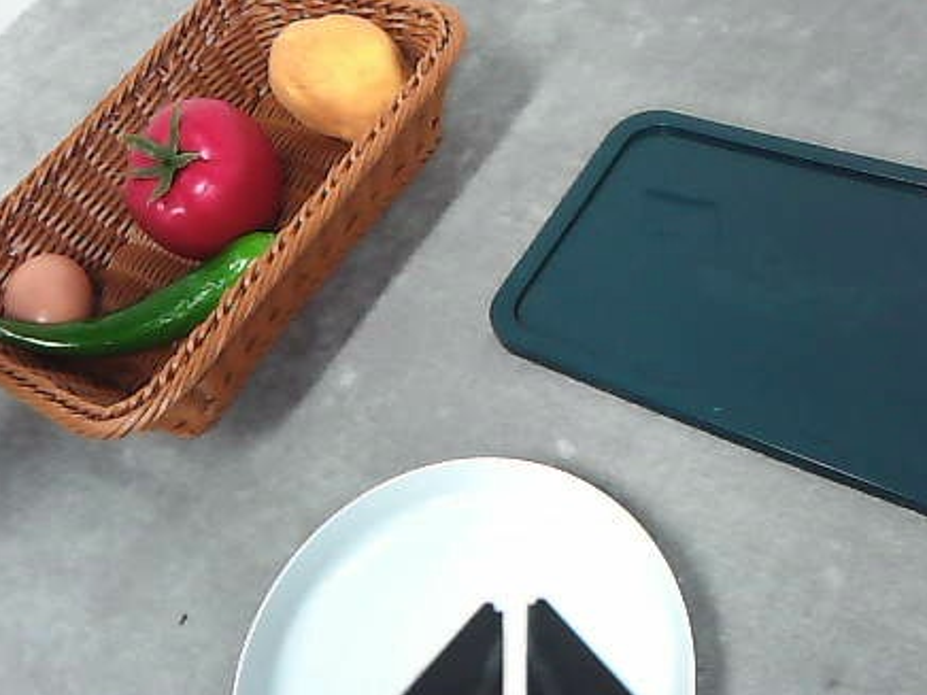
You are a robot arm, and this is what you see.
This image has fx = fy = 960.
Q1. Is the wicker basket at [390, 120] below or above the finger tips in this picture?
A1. above

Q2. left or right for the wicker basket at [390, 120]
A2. left

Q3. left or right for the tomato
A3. left

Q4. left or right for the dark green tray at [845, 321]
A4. right

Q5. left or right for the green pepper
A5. left

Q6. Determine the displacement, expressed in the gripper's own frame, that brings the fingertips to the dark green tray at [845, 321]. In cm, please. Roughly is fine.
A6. 15 cm to the right; 5 cm down; 30 cm forward

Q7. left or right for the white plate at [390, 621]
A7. left

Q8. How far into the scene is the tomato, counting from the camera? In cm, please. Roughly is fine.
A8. roughly 49 cm

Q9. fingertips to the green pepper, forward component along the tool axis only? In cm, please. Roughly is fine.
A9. roughly 37 cm

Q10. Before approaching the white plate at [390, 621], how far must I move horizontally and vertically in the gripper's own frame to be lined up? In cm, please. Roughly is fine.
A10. 5 cm to the left; 16 cm down

